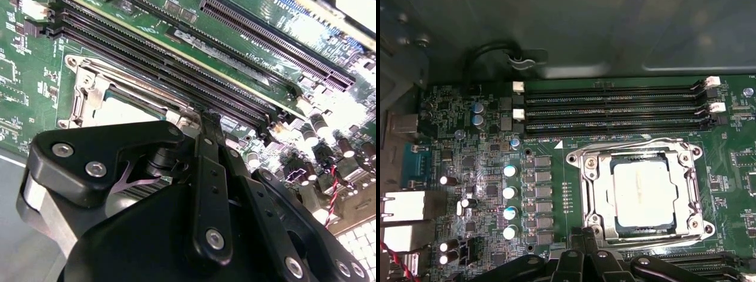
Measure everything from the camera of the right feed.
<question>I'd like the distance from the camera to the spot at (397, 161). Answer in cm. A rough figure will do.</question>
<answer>15 cm</answer>
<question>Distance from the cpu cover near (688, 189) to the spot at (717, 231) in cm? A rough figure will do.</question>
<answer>4 cm</answer>
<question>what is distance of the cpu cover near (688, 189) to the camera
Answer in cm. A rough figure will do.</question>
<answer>17 cm</answer>
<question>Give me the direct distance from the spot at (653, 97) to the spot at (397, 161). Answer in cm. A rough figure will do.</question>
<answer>19 cm</answer>
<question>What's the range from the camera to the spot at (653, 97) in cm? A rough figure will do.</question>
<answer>19 cm</answer>
